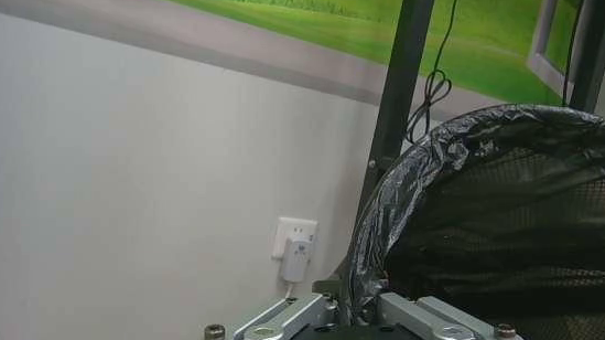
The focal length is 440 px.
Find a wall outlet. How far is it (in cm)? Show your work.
Location: (292, 229)
Edge pixels: (275, 237), (313, 241)
Span in the image = sqrt((313 - 275)**2 + (241 - 237)**2) = 38 px
Actual span ~ 8.0 cm
Distance = focal length * actual span / span in the image = 440 * 8.0 / 38 = 92.6 cm
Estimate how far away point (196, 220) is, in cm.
79.5
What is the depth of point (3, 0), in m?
0.621
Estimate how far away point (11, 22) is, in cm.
62.9
